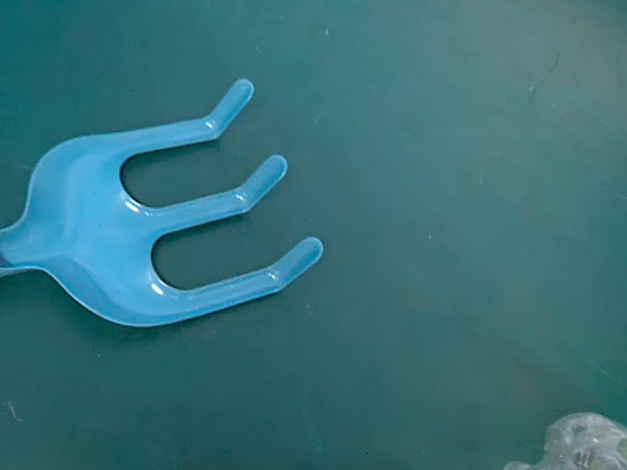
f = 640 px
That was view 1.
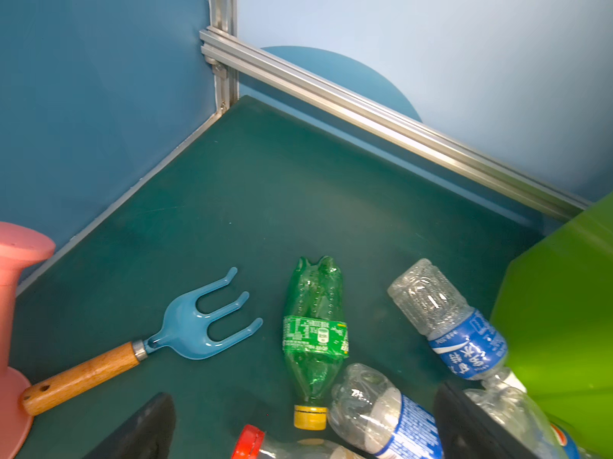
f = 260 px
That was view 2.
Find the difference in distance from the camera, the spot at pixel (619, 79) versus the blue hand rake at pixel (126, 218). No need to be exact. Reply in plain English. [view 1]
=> That's about 11 centimeters.
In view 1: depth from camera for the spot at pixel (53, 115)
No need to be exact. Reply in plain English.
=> The depth is 24 centimeters.
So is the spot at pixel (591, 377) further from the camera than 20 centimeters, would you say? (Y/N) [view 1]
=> Y
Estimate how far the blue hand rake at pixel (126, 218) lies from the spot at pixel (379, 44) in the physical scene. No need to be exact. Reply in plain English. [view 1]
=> 14 centimeters
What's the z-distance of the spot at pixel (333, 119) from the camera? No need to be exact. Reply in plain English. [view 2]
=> I'd say 48 centimeters.
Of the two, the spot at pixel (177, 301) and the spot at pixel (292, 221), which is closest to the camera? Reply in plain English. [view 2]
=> The spot at pixel (177, 301), I think.
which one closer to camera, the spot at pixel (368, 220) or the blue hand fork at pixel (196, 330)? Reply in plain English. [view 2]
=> That's the blue hand fork at pixel (196, 330).
